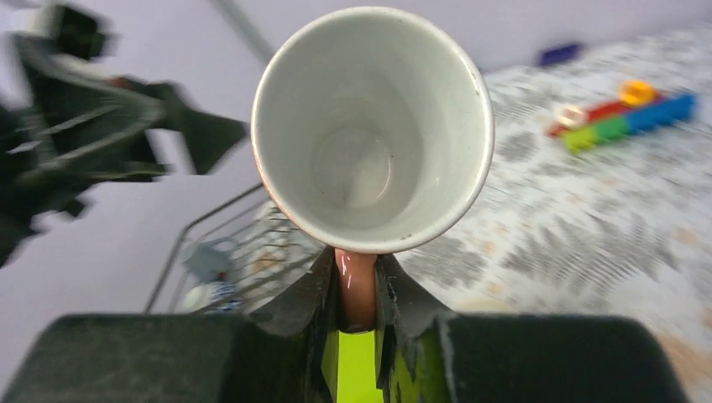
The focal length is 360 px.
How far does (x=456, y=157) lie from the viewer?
0.373 feet

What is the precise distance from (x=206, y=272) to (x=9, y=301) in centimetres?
32.2

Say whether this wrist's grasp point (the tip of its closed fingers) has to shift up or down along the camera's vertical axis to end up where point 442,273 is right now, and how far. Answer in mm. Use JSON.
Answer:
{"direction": "down", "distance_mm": 66}

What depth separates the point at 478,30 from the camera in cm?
63.6

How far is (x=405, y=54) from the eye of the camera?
10.8 cm

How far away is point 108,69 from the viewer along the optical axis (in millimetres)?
698

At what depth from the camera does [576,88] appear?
52.9 cm

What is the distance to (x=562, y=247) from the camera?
389 mm

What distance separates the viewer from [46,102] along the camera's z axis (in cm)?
24.1

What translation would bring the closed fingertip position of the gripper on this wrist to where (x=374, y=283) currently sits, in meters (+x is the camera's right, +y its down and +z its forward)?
(0.006, 0.007, -0.029)

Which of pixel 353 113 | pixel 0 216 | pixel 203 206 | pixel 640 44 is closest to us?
pixel 353 113

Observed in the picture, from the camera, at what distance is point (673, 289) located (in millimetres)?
310

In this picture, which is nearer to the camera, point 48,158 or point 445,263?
point 48,158

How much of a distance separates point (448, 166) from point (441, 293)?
34.7 centimetres

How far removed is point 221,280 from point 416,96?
649mm

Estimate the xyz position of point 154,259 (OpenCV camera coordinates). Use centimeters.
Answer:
(-43.6, 11.4, 76.8)

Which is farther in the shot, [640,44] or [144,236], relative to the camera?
[144,236]

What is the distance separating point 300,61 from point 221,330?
0.293 ft

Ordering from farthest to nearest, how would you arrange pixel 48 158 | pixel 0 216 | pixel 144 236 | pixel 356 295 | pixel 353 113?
pixel 144 236 > pixel 0 216 > pixel 48 158 > pixel 353 113 > pixel 356 295

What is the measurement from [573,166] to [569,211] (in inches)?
2.77

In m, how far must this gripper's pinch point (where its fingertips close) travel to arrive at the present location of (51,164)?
0.22

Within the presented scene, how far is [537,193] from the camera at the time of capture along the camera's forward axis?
0.45m

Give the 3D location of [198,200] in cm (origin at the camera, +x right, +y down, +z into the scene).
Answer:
(-36.9, -1.3, 83.0)

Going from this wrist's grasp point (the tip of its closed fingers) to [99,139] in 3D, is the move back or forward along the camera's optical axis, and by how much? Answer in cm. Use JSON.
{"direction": "forward", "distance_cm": 8.9}

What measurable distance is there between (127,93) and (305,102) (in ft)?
0.58

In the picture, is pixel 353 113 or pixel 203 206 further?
pixel 203 206

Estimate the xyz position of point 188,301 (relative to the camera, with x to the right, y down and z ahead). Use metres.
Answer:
(-0.285, 0.160, 0.601)
